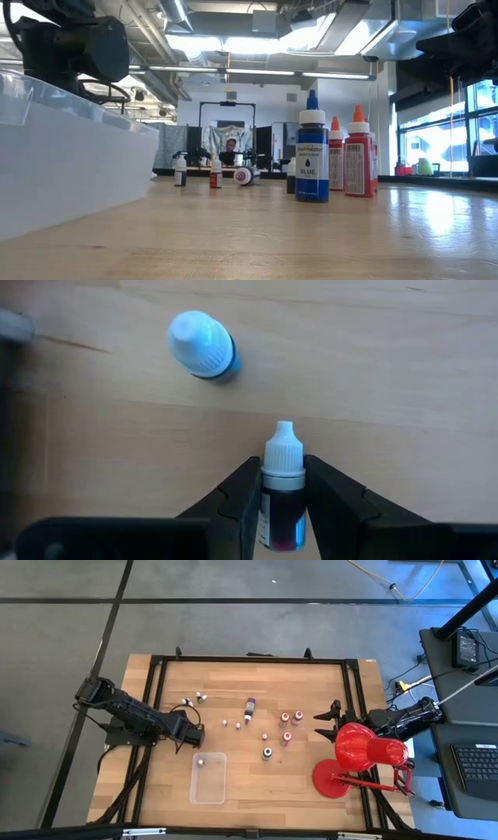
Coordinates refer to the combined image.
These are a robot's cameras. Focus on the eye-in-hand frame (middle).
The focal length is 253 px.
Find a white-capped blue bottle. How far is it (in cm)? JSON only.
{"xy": [201, 344], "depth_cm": 6.3}
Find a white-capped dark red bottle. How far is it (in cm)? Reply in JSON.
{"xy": [282, 447], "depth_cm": 9.3}
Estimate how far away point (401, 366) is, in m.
0.10
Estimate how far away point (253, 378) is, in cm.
10.1
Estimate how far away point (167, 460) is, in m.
0.10
